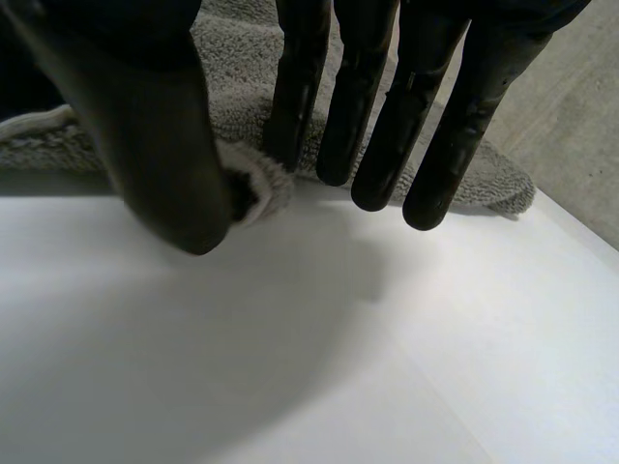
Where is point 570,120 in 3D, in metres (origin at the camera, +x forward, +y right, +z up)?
(0.536, 0.375, 0.154)

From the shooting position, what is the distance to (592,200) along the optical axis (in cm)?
52.7

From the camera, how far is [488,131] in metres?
0.609

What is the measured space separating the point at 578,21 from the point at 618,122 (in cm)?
15.0

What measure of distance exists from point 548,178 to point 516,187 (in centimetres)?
33.3

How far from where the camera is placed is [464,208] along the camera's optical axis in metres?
0.270

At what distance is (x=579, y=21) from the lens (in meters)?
0.520

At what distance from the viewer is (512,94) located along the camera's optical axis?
581mm

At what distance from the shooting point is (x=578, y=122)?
1.736ft

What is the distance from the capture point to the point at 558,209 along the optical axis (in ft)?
1.715

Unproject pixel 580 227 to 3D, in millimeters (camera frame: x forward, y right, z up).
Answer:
(514, 374, 2)

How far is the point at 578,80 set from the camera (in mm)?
525

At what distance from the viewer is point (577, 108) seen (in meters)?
0.529

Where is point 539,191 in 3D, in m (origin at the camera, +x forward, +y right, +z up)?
(0.555, 0.342, 0.054)
